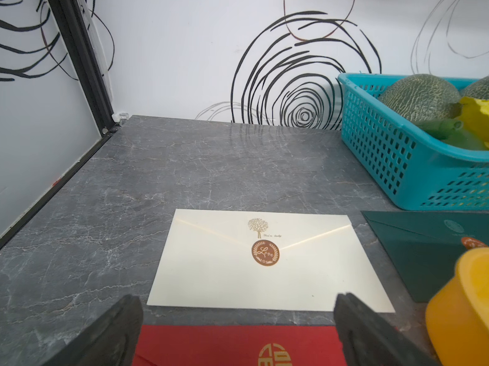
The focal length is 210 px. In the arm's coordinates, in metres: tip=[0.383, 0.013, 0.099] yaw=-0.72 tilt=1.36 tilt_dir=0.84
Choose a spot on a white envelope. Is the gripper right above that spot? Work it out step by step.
White envelope: at (262, 270)
Spot straight below the gripper: (228, 362)
Error right in the image ~ 0.032 m
Error up in the image ~ 0.069 m
Image right, in the arm's axes = (cos(yaw), sin(yaw)) = (cos(-0.72), sin(-0.72)) = (0.752, -0.659)
Image up, in the arm's axes = (-sin(yaw), cos(yaw)) = (0.659, 0.752)
Move = error right * image right + error up * image up = 0.032 * (0.752, -0.659) + 0.069 * (0.659, 0.752) = (0.070, 0.031) m
Goal = tip + move = (0.383, 0.013) + (0.070, 0.031) = (0.453, 0.044) m
Distance to move = sqrt(0.070**2 + 0.031**2) = 0.077 m
Lined up (within 0.02 m)? 0.077 >= 0.02, so no
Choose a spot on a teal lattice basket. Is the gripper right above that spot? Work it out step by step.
Teal lattice basket: at (408, 176)
Spot straight below the gripper: (228, 362)
Error right in the image ~ 0.210 m
Error up in the image ~ 0.159 m
Image right, in the arm's axes = (cos(yaw), sin(yaw)) = (cos(-0.72), sin(-0.72)) = (0.752, -0.659)
Image up, in the arm's axes = (-sin(yaw), cos(yaw)) = (0.659, 0.752)
Move = error right * image right + error up * image up = 0.210 * (0.752, -0.659) + 0.159 * (0.659, 0.752) = (0.263, -0.019) m
Goal = tip + move = (0.383, 0.013) + (0.263, -0.019) = (0.646, -0.006) m
Distance to move = sqrt(0.263**2 + (-0.019)**2) = 0.264 m
Lined up (within 0.02 m)? 0.264 >= 0.02, so no
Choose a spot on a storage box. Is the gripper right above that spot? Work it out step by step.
Storage box: at (473, 302)
Spot straight below the gripper: (228, 362)
Error right in the image ~ 0.155 m
Error up in the image ~ 0.017 m
Image right, in the arm's axes = (cos(yaw), sin(yaw)) = (cos(-0.72), sin(-0.72)) = (0.752, -0.659)
Image up, in the arm's axes = (-sin(yaw), cos(yaw)) = (0.659, 0.752)
Move = error right * image right + error up * image up = 0.155 * (0.752, -0.659) + 0.017 * (0.659, 0.752) = (0.128, -0.089) m
Goal = tip + move = (0.383, 0.013) + (0.128, -0.089) = (0.511, -0.076) m
Distance to move = sqrt(0.128**2 + (-0.089)**2) = 0.156 m
Lined up (within 0.02 m)? 0.156 >= 0.02, so no
